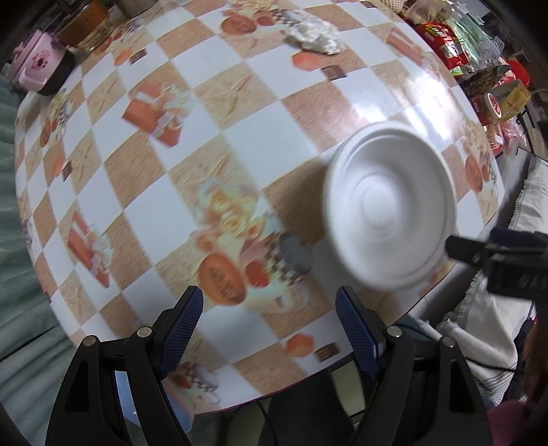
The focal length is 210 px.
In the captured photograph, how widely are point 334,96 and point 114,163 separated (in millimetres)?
253

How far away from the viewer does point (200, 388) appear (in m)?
0.21

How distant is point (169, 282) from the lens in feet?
0.64

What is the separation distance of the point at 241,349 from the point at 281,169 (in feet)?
0.62

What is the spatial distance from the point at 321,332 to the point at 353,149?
18.0cm

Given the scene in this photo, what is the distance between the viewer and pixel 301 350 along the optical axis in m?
0.20

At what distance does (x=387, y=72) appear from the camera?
0.592 feet

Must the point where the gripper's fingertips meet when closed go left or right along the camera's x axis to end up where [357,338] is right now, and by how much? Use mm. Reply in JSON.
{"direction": "right", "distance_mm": 38}

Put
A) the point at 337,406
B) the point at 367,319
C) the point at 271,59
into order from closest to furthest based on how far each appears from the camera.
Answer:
the point at 367,319 → the point at 271,59 → the point at 337,406

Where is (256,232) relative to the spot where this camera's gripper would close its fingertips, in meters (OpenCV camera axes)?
(-0.013, -0.034, 0.062)

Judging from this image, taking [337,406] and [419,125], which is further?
[337,406]

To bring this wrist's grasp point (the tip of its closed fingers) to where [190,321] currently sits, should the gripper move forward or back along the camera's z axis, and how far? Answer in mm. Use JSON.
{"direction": "back", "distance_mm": 38}

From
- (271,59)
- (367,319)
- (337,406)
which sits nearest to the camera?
(367,319)

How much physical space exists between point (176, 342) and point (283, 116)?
0.658ft

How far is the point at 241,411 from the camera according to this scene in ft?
2.07

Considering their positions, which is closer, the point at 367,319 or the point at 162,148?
the point at 367,319

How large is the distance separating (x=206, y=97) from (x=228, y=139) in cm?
5.8

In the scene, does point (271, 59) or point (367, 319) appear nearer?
point (367, 319)

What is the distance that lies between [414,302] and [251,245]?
0.685 feet

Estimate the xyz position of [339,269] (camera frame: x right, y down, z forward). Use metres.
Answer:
(0.067, 0.037, 0.197)

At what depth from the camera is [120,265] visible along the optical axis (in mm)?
191

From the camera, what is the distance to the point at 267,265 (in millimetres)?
195

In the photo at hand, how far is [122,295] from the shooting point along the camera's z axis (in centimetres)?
19.4

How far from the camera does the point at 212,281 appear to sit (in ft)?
0.64

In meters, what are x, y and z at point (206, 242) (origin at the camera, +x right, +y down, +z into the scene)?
(-0.061, 0.010, 0.192)

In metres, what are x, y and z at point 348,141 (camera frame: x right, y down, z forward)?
(0.056, -0.065, 0.136)

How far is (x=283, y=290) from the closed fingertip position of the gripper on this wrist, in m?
0.07
